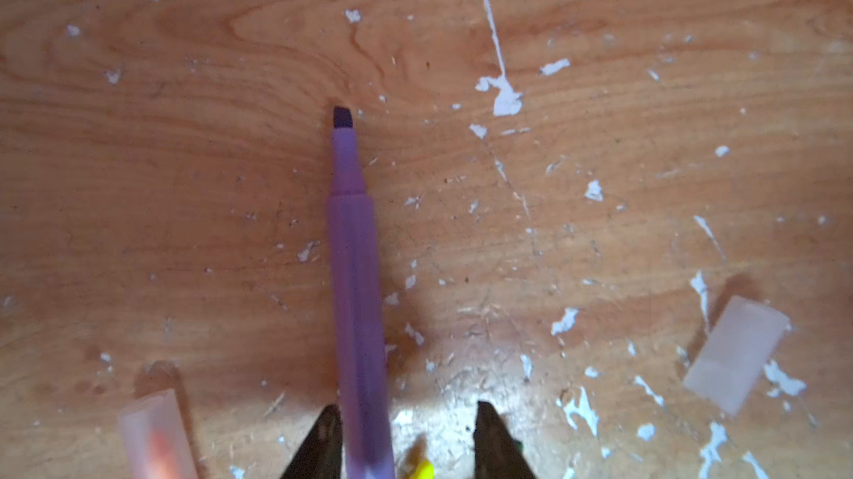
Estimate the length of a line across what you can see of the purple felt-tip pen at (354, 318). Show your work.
Actual size: about 1.6 cm
Opposite edges: (333, 320), (382, 316)
Size in the image = sqrt((382 - 333)^2 + (320 - 316)^2) = 49 px
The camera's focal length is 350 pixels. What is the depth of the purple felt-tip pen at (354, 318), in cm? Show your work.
Distance = focal length * actual size / size in the image = 350 * 1.6 / 49 = 11.4 cm
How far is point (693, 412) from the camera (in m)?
0.129
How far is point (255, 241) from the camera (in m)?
0.116
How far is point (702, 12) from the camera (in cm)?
12.5
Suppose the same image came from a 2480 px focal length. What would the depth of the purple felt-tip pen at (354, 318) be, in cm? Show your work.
Distance = focal length * actual size / size in the image = 2480 * 1.6 / 49 = 81.0 cm
